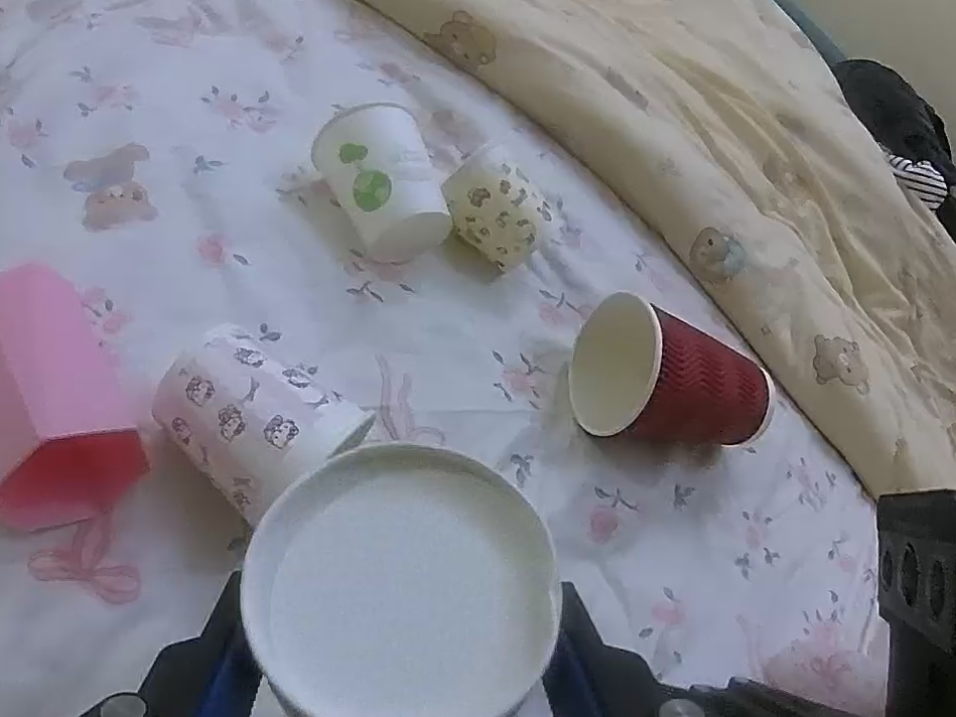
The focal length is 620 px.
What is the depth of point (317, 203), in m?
0.363
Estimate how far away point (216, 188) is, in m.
0.335
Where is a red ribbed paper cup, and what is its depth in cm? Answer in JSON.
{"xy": [646, 375], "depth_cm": 32.7}
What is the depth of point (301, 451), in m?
0.219
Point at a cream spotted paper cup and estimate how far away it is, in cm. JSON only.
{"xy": [495, 206], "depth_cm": 36.4}
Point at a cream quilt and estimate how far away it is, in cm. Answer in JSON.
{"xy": [674, 79], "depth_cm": 57.0}
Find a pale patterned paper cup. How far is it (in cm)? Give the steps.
Location: (254, 420)
Edge pixels: (197, 465), (304, 367)
Span in the image = √((304 - 197)² + (465 - 367)²) = 145 px
Physical span ≈ 5.6 cm
Distance = focal length × physical span / span in the image = 620 × 5.6 / 145 = 23.9 cm
